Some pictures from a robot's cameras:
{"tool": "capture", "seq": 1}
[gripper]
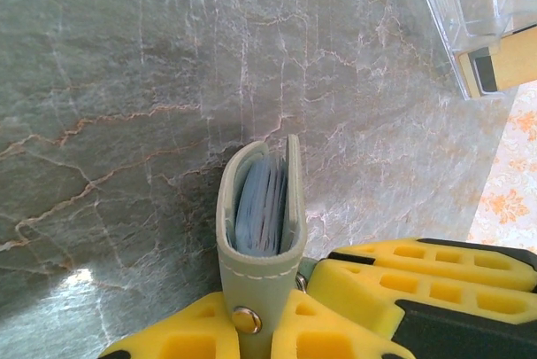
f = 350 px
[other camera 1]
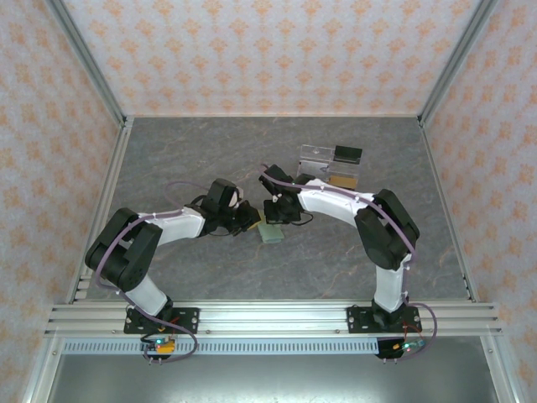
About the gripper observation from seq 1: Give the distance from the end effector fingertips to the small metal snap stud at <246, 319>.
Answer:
26 millimetres
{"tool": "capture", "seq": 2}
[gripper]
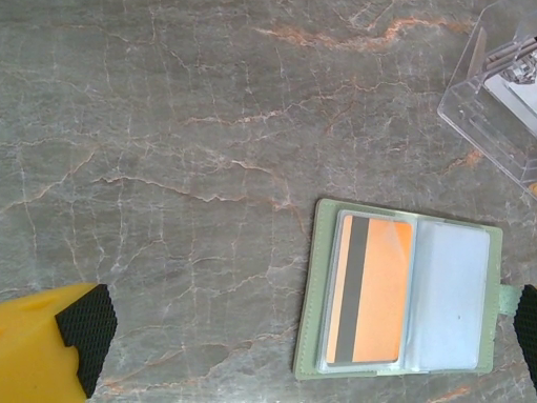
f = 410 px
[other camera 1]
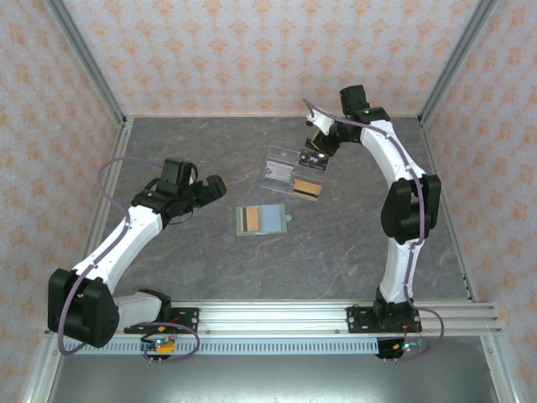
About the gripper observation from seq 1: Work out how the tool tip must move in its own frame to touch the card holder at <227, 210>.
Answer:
7 millimetres to the left, then 28 millimetres up, then 7 millimetres forward
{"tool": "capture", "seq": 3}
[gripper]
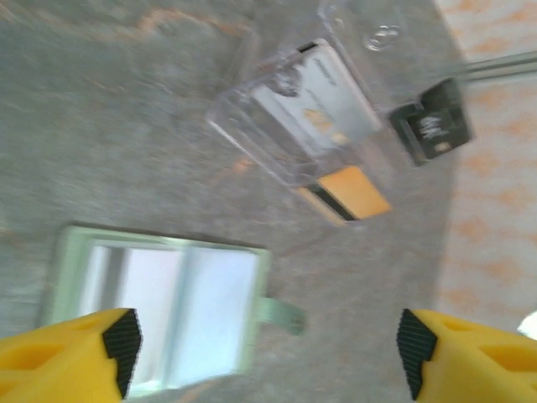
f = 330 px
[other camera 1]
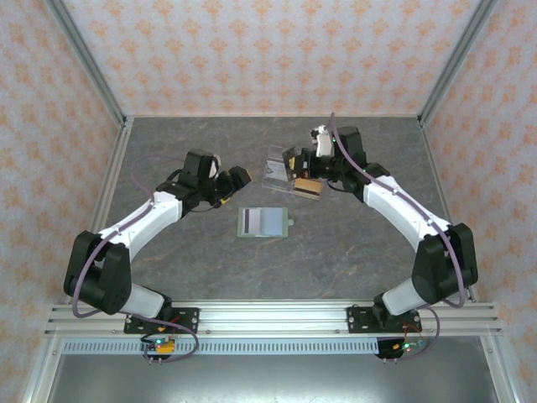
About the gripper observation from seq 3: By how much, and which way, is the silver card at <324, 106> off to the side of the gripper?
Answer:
39 millimetres to the right
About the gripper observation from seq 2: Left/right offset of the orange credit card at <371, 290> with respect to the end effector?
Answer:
36 millimetres to the right
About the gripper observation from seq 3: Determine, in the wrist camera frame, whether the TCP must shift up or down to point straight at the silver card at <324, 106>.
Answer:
up
